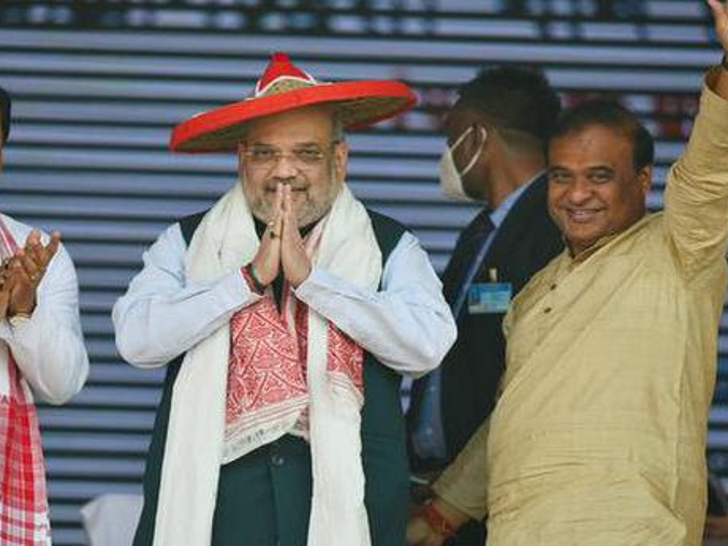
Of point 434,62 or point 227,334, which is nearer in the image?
point 227,334

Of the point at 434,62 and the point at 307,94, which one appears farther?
the point at 434,62

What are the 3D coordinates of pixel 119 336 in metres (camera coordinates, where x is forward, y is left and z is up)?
(12.79, 0.63, -0.16)

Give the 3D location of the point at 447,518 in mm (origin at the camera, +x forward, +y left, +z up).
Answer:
(13470, -227, -669)

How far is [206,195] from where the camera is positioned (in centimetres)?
1809

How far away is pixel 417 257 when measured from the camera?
13.1m

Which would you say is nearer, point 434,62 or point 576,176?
point 576,176

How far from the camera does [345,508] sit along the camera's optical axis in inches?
487

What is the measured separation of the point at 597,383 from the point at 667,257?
388mm

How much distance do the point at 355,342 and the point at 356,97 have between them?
70 cm

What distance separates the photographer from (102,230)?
18.1 m

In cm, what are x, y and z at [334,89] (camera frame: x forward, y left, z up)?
(1284, 8, 48)

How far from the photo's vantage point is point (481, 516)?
44.2ft

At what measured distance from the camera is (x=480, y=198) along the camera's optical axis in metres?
15.2

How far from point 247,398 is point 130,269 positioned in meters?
5.52

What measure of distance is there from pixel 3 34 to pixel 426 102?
157cm

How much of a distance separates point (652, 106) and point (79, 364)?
18.1 feet

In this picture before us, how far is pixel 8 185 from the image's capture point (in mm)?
18040

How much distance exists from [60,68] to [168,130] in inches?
17.9

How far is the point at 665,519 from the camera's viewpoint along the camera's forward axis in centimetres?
1204

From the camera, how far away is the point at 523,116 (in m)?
15.2
